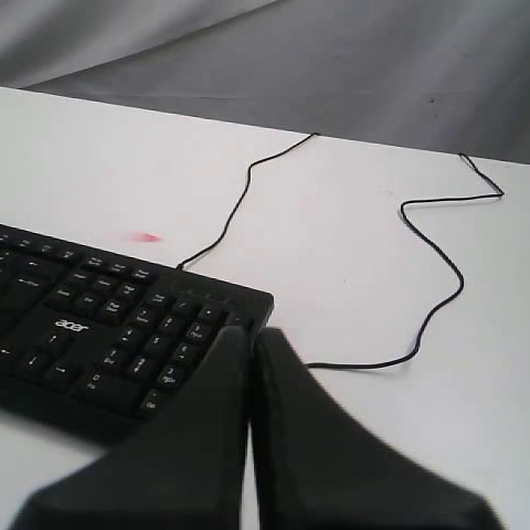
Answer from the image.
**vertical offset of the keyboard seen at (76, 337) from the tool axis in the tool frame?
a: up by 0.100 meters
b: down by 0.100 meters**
b

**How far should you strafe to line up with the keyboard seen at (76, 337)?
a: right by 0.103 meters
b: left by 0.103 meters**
b

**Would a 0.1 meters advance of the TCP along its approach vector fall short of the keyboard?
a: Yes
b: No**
a

